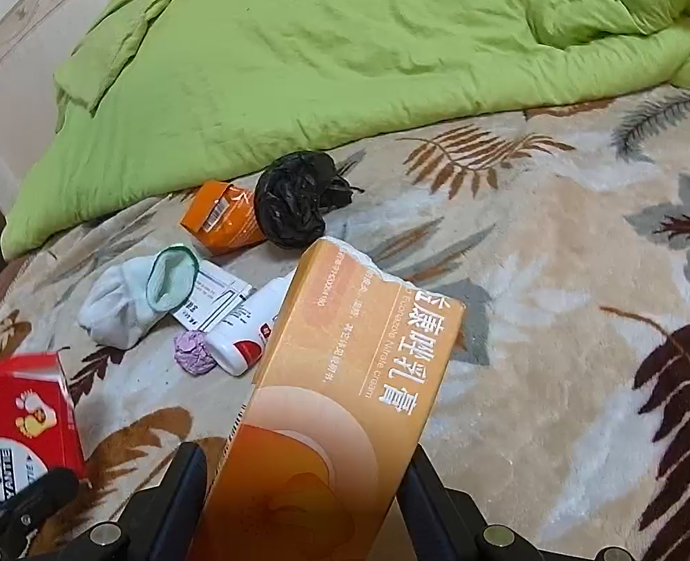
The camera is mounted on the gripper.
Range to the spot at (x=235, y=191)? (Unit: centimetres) approximately 33.2cm
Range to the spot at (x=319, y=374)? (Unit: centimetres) approximately 10.6cm
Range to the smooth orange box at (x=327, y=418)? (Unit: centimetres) approximately 10.2cm
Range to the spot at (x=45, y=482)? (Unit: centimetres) approximately 14.3cm
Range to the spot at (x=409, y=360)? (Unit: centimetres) approximately 10.9cm
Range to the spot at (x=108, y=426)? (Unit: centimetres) approximately 23.2cm
